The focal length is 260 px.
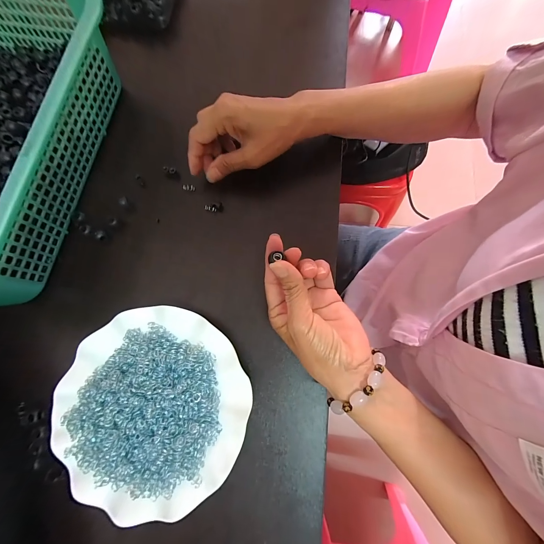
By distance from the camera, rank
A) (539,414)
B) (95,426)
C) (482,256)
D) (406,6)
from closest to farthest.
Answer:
(539,414), (482,256), (95,426), (406,6)

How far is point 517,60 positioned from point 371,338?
0.32 m

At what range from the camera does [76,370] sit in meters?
0.26

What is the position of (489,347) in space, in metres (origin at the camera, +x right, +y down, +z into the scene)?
(0.151, 0.052, 0.178)

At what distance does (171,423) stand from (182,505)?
6.7cm

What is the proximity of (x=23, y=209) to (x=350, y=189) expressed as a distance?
61.9cm

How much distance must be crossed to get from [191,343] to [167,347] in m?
0.02

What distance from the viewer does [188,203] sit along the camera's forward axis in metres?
0.31

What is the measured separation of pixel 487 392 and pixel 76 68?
0.47 metres

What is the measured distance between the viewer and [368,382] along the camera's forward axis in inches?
8.22

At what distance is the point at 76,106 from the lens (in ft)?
0.92

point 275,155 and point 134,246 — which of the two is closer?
point 275,155

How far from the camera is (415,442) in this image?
0.703 ft

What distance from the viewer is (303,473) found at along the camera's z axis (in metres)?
0.25

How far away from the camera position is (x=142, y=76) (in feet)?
1.45

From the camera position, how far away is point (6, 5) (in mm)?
305

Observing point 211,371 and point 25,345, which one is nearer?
point 211,371

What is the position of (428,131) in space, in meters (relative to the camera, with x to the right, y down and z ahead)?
(0.191, -0.172, 0.313)

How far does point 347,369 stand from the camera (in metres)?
0.21

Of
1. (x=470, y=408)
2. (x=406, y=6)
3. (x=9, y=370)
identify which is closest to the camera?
(x=470, y=408)

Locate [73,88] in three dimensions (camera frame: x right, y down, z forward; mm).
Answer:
(-209, -193, 269)

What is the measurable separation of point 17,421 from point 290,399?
280mm

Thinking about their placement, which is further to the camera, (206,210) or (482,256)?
(206,210)
